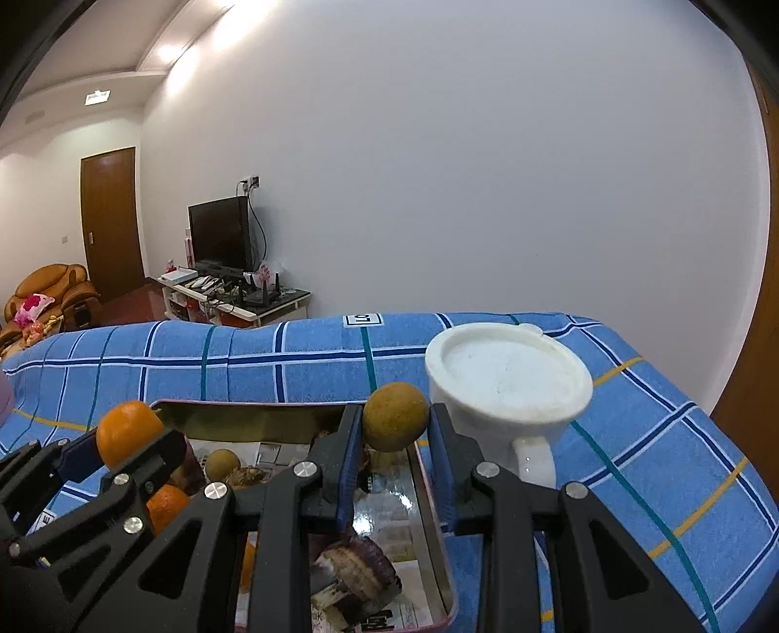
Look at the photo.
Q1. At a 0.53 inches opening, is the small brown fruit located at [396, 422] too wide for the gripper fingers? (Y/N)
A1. Y

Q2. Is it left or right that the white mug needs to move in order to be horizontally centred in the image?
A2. left

